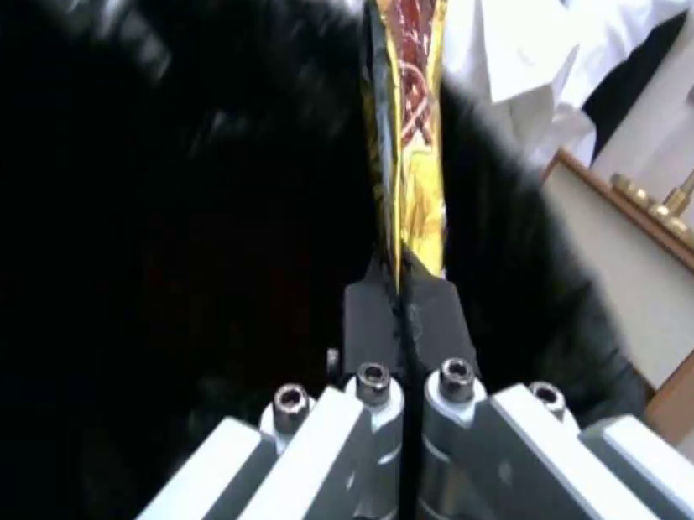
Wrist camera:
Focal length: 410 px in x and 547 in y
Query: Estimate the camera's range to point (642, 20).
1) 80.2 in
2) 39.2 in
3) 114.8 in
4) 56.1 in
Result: 2
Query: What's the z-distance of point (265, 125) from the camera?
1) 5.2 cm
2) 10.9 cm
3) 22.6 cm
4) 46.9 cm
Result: 3
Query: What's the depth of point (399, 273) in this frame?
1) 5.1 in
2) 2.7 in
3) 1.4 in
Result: 1
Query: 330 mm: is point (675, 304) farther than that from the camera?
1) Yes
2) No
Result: 1
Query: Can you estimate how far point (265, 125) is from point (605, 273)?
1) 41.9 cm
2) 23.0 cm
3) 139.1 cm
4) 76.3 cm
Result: 4
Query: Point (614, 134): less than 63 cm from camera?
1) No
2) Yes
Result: 1
